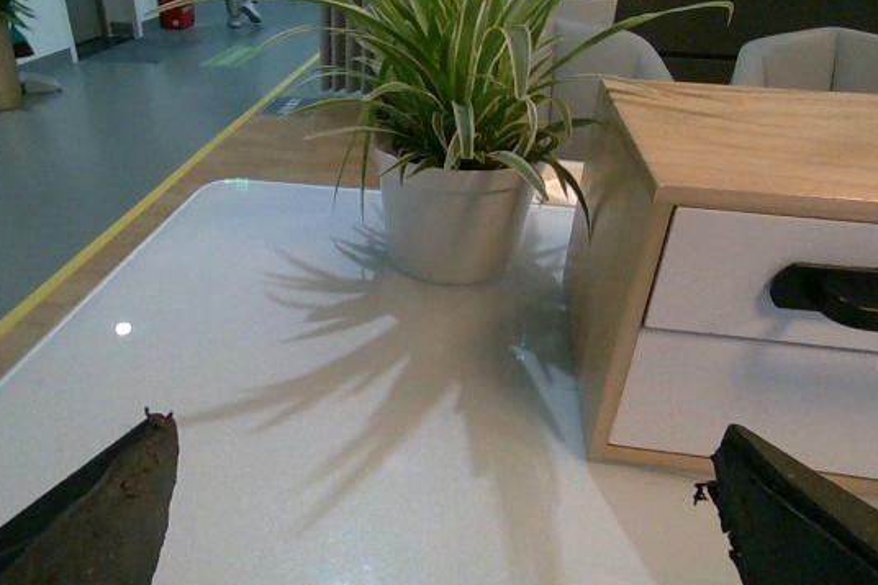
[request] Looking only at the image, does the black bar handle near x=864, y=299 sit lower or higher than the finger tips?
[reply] higher
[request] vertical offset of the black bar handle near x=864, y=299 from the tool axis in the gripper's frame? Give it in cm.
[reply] 9.8 cm down
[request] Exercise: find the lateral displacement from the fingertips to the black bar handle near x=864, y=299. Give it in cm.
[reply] 24.5 cm to the right
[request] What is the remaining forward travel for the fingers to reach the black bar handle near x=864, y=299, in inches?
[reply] around 8.6 in
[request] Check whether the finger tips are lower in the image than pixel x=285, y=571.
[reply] no
